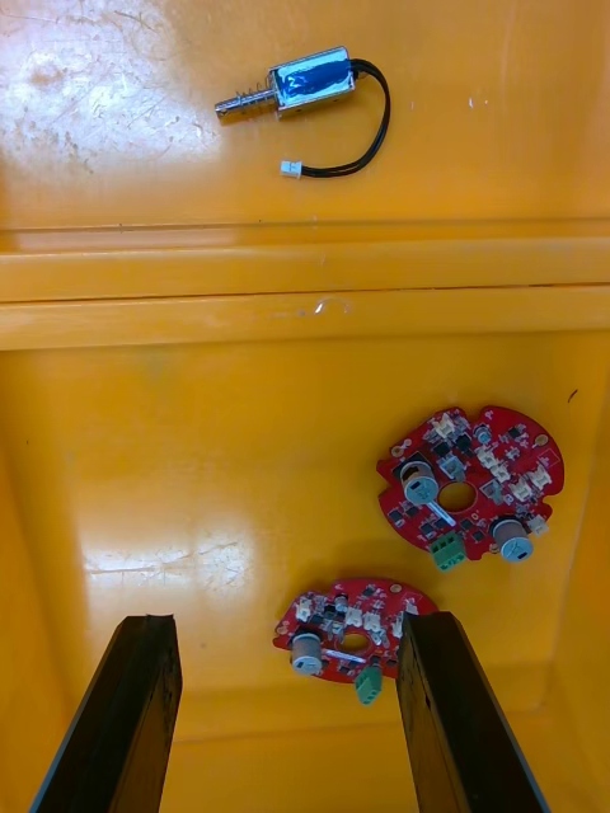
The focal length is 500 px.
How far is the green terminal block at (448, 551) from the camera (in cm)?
26.5
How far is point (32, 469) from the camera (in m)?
0.24
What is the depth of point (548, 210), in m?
0.22
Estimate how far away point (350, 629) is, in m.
0.28
